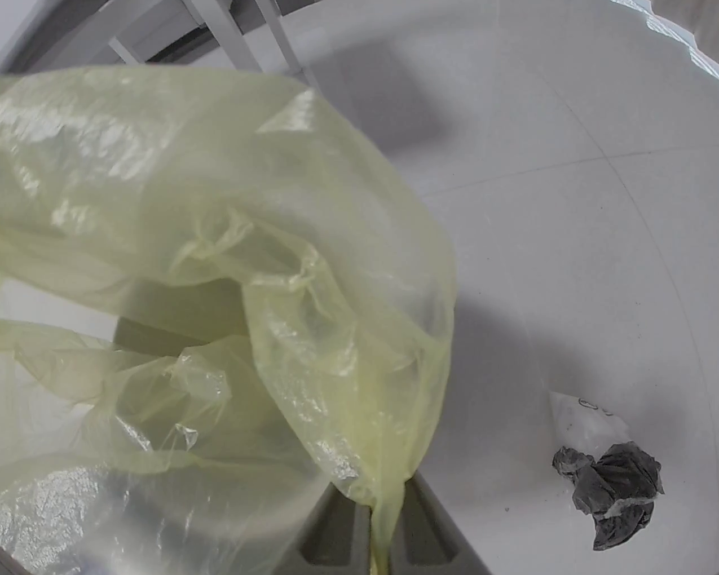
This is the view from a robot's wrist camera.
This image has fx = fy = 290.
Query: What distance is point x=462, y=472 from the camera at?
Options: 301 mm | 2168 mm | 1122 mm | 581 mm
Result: 301 mm
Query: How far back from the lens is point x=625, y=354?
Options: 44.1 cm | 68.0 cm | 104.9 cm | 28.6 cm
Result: 28.6 cm
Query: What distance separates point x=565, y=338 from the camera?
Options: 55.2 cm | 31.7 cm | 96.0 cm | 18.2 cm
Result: 31.7 cm
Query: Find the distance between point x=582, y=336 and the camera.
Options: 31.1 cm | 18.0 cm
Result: 31.1 cm
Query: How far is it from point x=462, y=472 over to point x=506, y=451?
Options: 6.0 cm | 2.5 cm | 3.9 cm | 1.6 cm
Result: 6.0 cm
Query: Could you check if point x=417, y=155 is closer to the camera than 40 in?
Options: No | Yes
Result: Yes
